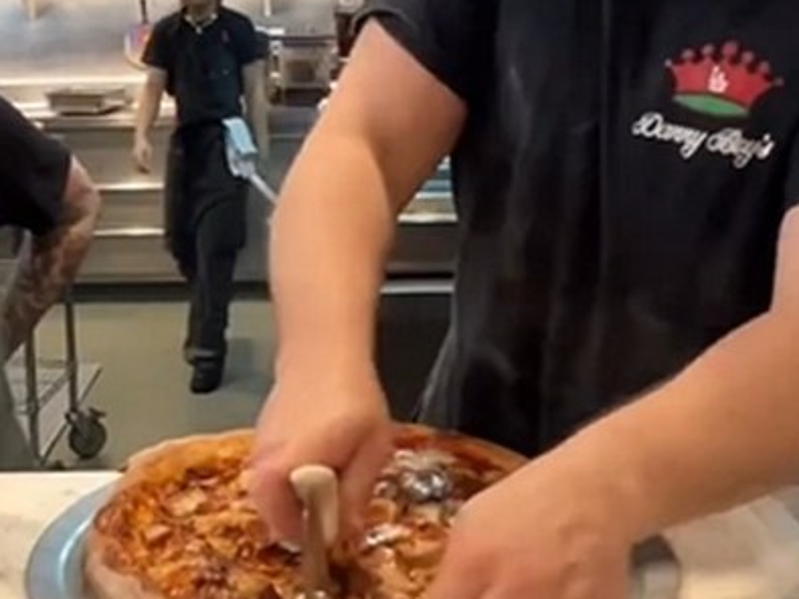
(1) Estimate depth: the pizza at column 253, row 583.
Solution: approx. 4.0 feet
